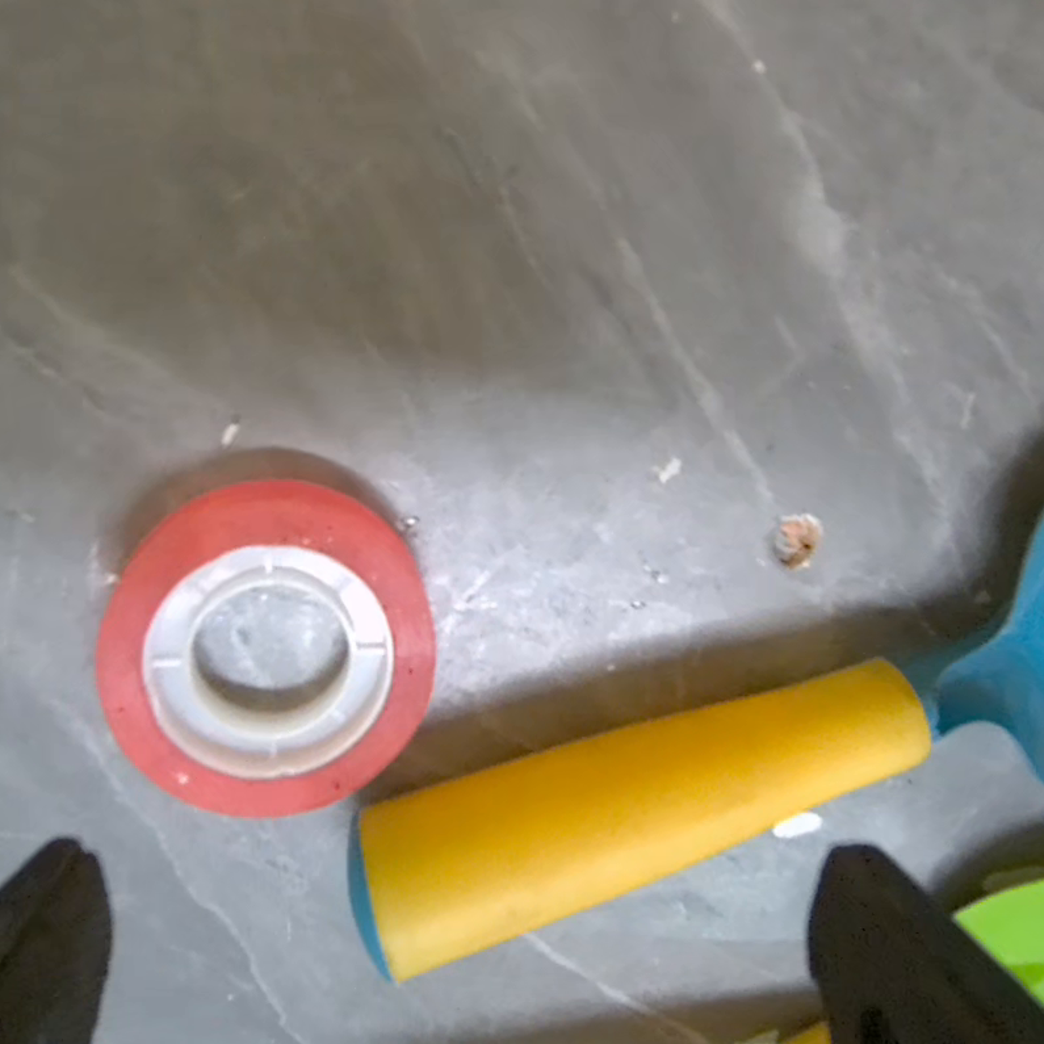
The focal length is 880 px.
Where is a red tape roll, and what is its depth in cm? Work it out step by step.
Pixel: (286, 514)
Endpoints: (97, 649), (434, 649)
Span in the image = 434 - 97 = 337 px
Physical span ≈ 5.4 cm
Depth = focal length × physical span / span in the image = 880 × 5.4 / 337 = 14.1 cm
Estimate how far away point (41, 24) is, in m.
0.122
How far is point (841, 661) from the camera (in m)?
0.169
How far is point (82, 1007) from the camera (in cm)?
9.7
